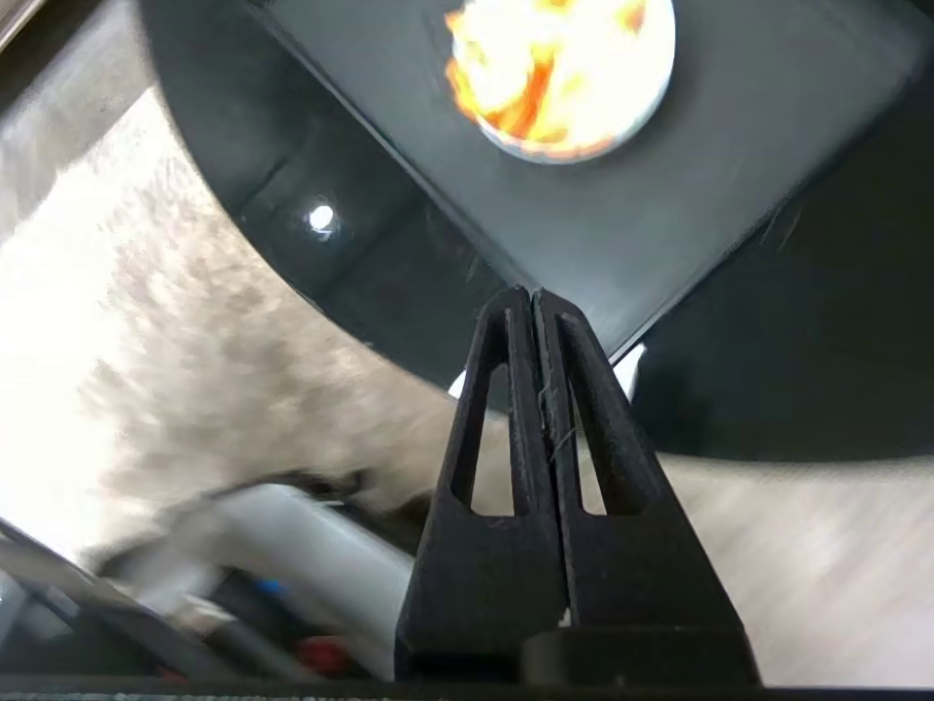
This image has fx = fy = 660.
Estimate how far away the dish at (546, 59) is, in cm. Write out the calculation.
Real size ≈ 12.1 cm
Edges: (452, 59), (671, 59)
Size in pixels = 671 - 452 = 219 px
Distance from the camera = focal length × real size / size in pixels = 660 × 12.1 / 219 = 36.5 cm
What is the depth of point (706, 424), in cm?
37.5
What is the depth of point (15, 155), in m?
1.10
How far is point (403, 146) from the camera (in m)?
0.43
